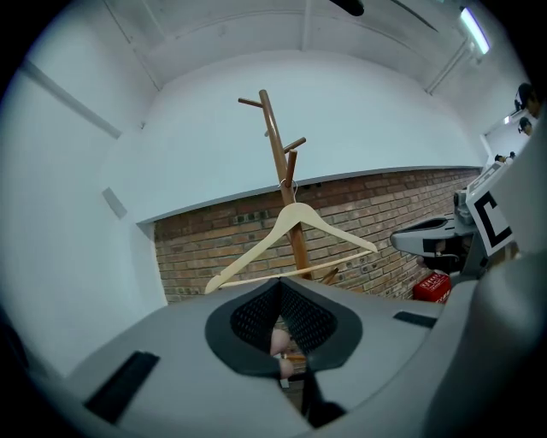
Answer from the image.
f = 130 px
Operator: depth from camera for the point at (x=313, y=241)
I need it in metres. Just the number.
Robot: 0.720
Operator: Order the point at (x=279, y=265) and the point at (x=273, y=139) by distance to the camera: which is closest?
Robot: point at (x=273, y=139)
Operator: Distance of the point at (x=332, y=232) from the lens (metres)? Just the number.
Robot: 0.307
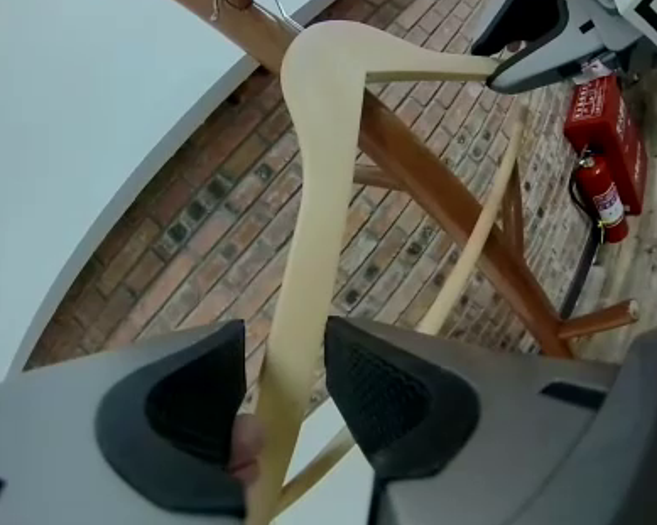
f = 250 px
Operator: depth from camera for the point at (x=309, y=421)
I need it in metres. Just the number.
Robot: 0.656
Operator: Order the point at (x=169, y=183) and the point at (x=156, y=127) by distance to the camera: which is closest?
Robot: point at (x=156, y=127)
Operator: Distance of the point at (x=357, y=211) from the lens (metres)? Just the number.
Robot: 0.601
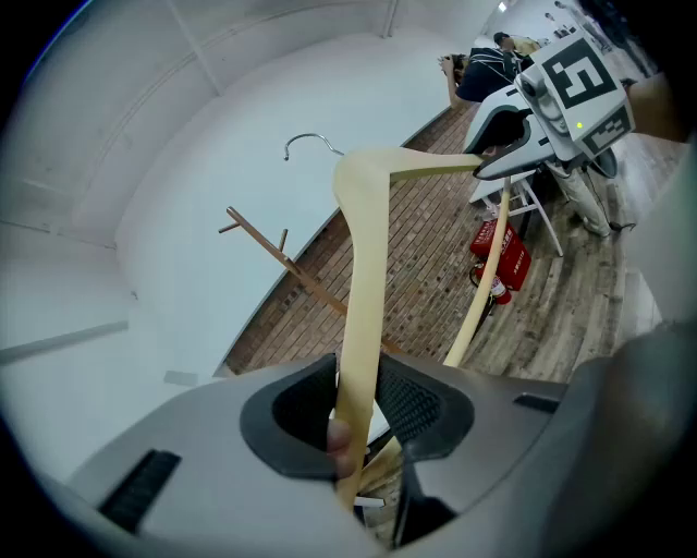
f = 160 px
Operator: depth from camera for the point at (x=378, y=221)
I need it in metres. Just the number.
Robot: 0.105
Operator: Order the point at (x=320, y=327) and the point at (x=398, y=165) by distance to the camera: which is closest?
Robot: point at (x=398, y=165)
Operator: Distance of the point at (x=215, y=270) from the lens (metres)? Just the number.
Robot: 0.821
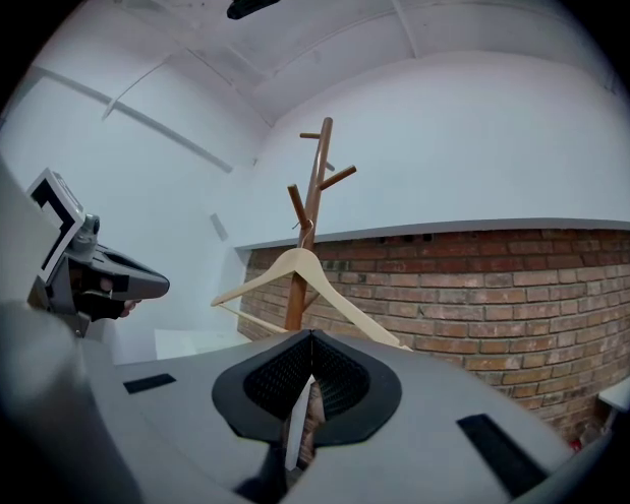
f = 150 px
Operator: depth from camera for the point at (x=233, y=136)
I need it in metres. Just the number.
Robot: 1.157
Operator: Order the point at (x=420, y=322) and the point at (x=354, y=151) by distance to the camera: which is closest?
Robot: point at (x=420, y=322)
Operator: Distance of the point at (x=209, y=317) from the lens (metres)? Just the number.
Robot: 0.973
